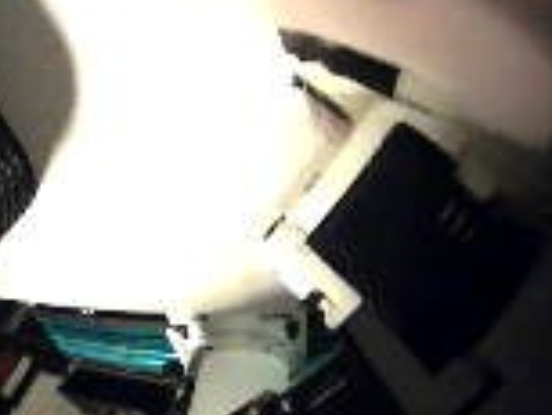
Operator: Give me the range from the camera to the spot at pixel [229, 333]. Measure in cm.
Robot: Estimated at 24.5 cm.
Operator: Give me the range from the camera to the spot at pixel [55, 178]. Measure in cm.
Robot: Estimated at 12.3 cm.
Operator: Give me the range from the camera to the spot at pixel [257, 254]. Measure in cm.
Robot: Estimated at 15.6 cm.
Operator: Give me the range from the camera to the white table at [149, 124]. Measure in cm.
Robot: Estimated at 11.4 cm.
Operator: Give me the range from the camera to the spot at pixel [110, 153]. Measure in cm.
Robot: Estimated at 11.9 cm.
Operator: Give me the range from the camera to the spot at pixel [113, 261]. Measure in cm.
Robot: Estimated at 15.6 cm.
